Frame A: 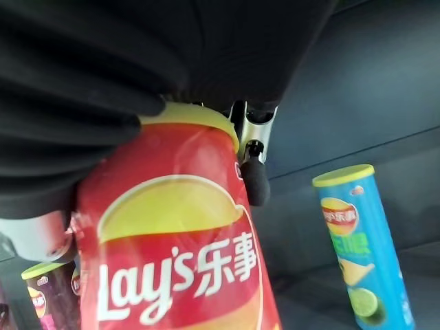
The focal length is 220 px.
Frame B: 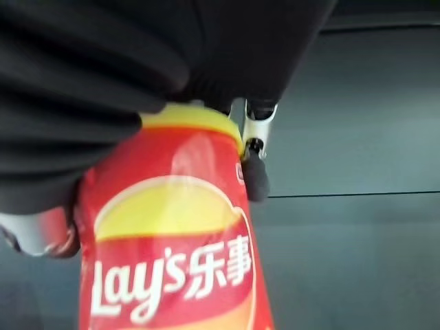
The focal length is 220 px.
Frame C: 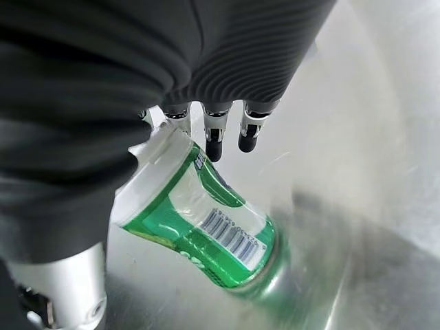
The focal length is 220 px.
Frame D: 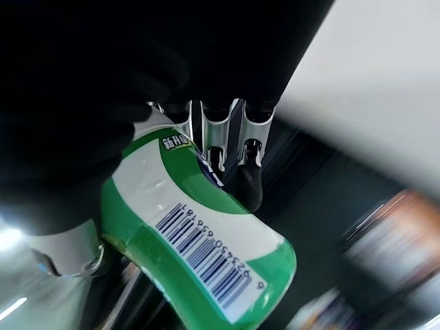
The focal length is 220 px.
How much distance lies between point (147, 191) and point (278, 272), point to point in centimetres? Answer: Approximately 5.3 cm
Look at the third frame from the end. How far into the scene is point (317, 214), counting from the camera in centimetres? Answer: Approximately 30.6 cm
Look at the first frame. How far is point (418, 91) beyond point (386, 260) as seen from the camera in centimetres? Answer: Approximately 16.2 cm
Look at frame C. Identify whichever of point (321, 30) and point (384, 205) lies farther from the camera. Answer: Point (321, 30)
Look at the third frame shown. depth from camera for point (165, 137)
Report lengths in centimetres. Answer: Approximately 9.5 cm
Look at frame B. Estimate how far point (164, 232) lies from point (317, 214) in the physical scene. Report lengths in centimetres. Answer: Approximately 29.3 cm
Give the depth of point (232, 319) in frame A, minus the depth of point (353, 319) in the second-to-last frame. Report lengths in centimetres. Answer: -4.1 cm
